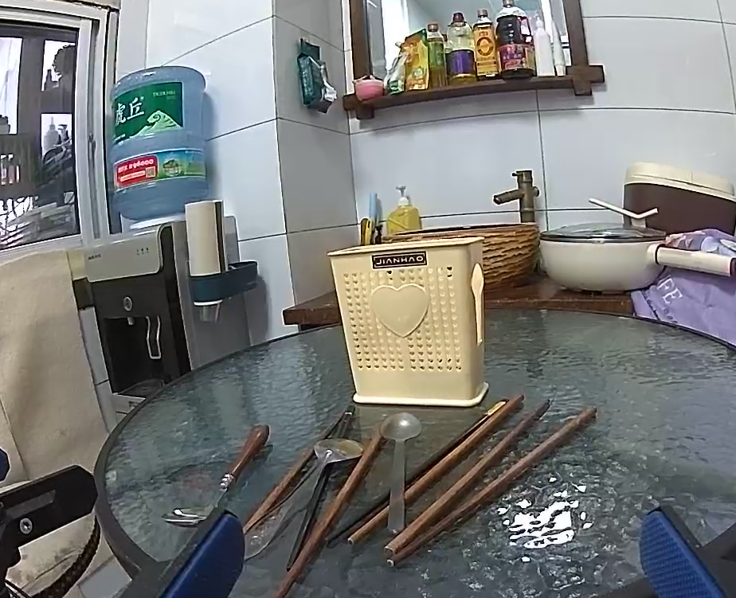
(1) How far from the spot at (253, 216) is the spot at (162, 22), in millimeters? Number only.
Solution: 779
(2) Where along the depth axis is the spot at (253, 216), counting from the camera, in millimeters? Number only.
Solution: 1259
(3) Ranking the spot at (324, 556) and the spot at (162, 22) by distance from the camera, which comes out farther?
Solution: spot at (162, 22)
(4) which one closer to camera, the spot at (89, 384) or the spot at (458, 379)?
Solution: spot at (458, 379)
